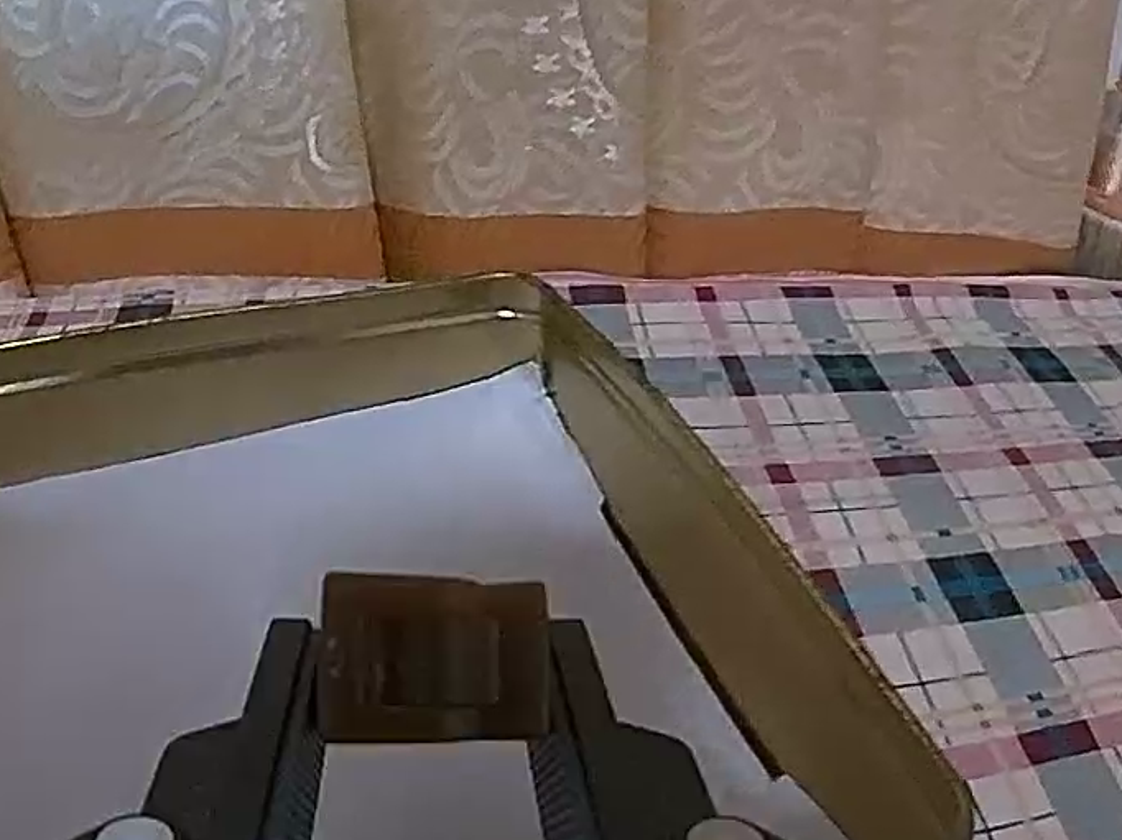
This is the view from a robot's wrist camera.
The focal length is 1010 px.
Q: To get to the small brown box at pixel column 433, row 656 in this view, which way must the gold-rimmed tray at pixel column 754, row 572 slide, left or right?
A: Left
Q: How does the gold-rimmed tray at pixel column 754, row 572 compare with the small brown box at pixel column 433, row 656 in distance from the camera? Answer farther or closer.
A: Farther
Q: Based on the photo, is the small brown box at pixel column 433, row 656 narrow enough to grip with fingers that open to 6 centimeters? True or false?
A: True
